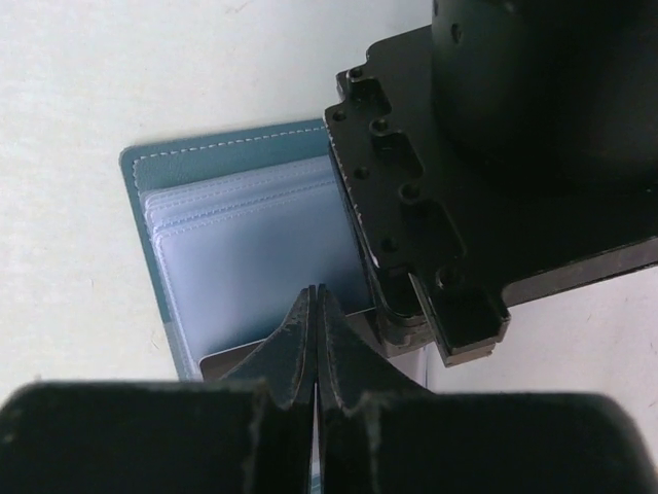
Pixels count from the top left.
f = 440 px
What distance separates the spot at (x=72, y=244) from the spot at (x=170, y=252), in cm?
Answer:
2.9 cm
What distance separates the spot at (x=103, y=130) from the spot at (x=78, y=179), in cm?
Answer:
1.6 cm
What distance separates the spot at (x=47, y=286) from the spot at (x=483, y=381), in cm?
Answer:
19.9 cm
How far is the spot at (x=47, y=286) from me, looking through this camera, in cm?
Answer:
13.4 cm
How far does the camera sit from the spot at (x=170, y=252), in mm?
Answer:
140 mm
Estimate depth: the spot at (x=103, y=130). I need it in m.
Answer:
0.129 m
